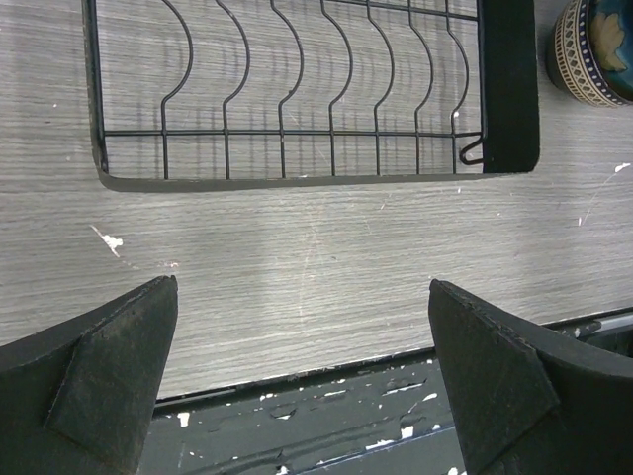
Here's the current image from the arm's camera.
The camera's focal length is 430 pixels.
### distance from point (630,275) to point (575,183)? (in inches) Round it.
Somewhere around 5 in.

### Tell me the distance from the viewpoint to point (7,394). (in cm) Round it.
Around 7 cm.

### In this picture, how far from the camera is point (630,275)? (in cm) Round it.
About 46 cm from the camera.

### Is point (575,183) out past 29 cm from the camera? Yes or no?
yes

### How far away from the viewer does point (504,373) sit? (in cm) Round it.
The depth is 9 cm.

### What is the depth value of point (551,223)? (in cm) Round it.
It's about 41 cm away.

